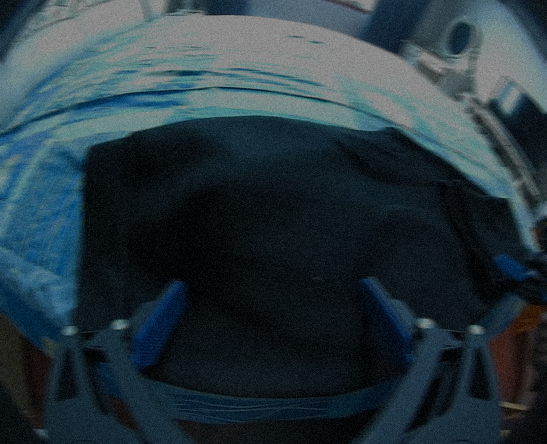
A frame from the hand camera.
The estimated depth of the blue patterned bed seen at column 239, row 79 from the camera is 258 mm.
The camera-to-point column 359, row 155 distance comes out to 166 mm.
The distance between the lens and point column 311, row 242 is 117 mm.
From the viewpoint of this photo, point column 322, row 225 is 123 mm away.
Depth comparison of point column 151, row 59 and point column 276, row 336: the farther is point column 151, row 59.
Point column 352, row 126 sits 232 mm from the camera.
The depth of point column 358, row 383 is 82 mm.
